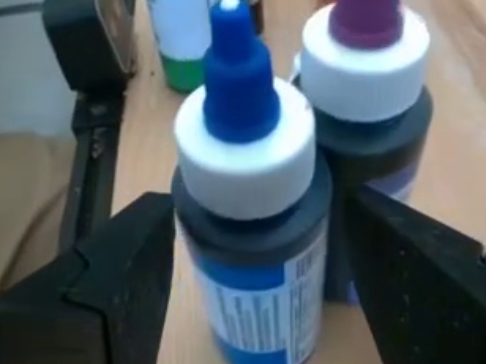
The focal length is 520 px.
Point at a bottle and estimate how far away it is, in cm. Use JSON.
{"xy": [251, 177], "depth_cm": 9.1}
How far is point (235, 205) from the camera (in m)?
0.096
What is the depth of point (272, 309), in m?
0.119
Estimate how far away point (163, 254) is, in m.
0.090
